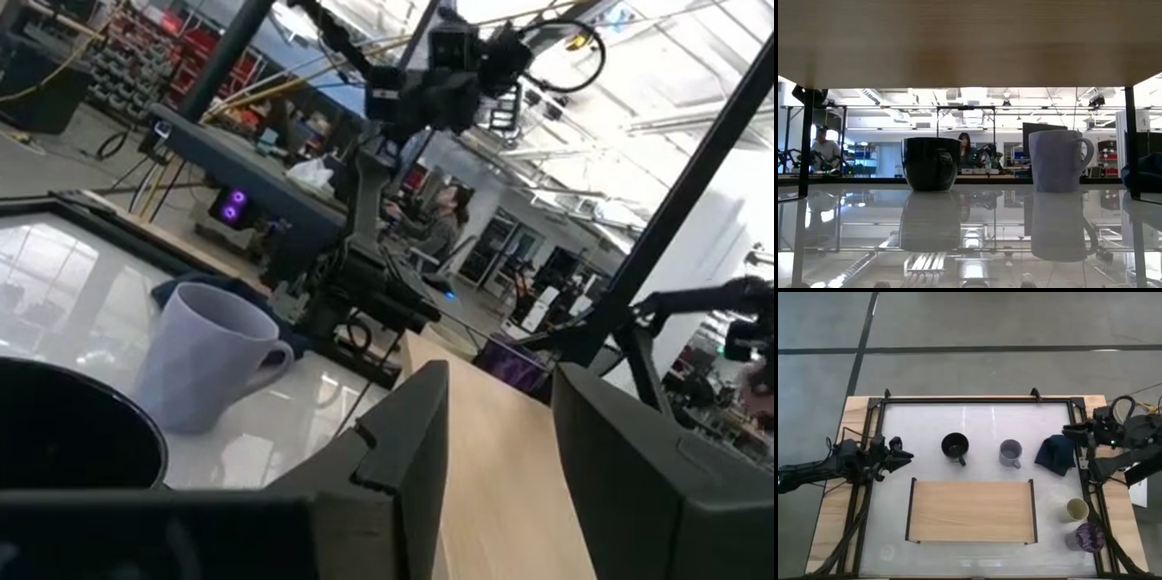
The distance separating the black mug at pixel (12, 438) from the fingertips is 11 inches.
